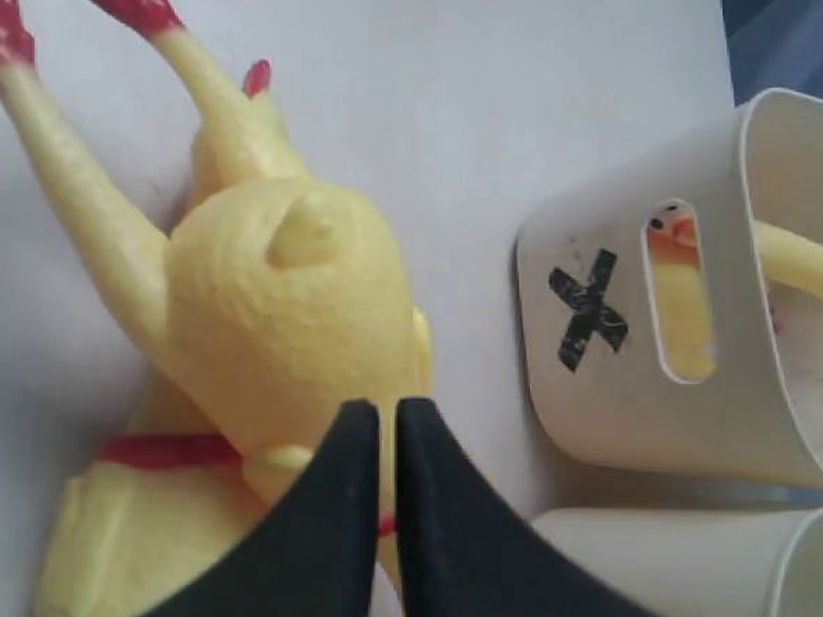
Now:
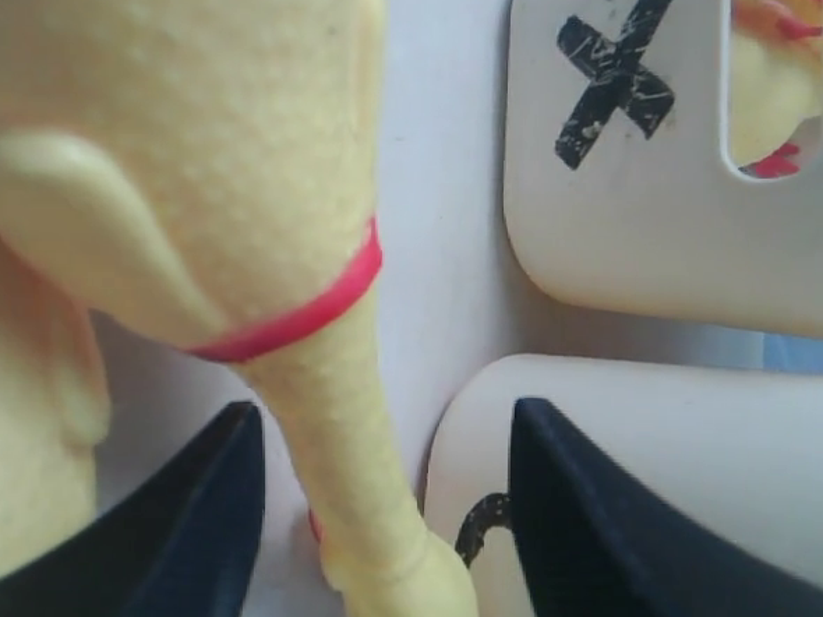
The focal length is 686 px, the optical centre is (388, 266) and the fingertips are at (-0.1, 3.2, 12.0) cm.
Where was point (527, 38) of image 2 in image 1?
[530, 280]
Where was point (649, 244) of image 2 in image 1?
[630, 424]
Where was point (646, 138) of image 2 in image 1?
[615, 352]
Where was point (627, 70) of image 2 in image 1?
[595, 306]
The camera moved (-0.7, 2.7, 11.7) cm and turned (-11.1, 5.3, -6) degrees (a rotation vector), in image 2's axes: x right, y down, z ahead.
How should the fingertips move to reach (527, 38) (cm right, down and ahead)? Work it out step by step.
Match in image 1: (530, 280)
Lens distortion: small
Corrected for the turn = (530, 280) rotated by (11.1, -5.3, 6) degrees = (471, 158)
Disparity in y = 158 - 38 = 120 px
Pixels from centre = 158 - 266 = -108 px
Depth = (focal length * move down - pixels from centre * move ahead) / disparity = (686 * 2.7 - (-108) * 11.7) / 120 = (1852.2 - (-1263.6)) / 120 = 3115.8 / 120 = 26.0 cm
Right of the camera = (x - centre x) * depth / focal length = (527 - 388) * 26.0 / 686 = 5.3 cm
Down from the camera = (y - centre y) * depth / focal length = (38 - 266) * 26.0 / 686 = -8.6 cm
Offset = (right, down, depth) - fingertips = (5.3, -8.6, 26.0) - (-0.1, 3.2, 12.0) = (5.4, -11.8, 14.0) cm
Between the fingers? no
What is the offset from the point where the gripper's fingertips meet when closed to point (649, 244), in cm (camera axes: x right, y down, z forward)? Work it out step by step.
Match in image 1: (630, 424)
Lens distortion: small
Corrected for the turn = (630, 424) rotated by (11.1, -5.3, 6) degrees = (545, 306)
Disparity in x = 545 - 649 = -104 px
Pixels from centre = 545 - 388 = 157 px
Depth = (focal length * move right - pixels from centre * move ahead) / disparity = (686 * (-0.7) - 157 * 11.7) / (-104) = (-480.2 - 1836.9) / (-104) = -2317.1 / (-104) = 22.3 cm
Right of the camera = (x - centre x) * depth / focal length = (649 - 388) * 22.3 / 686 = 8.5 cm
Down from the camera = (y - centre y) * depth / focal length = (244 - 266) * 22.3 / 686 = -0.7 cm
Offset = (right, down, depth) - fingertips = (8.5, -0.7, 22.3) - (-0.1, 3.2, 12.0) = (8.6, -3.9, 10.3) cm
Between the fingers? no
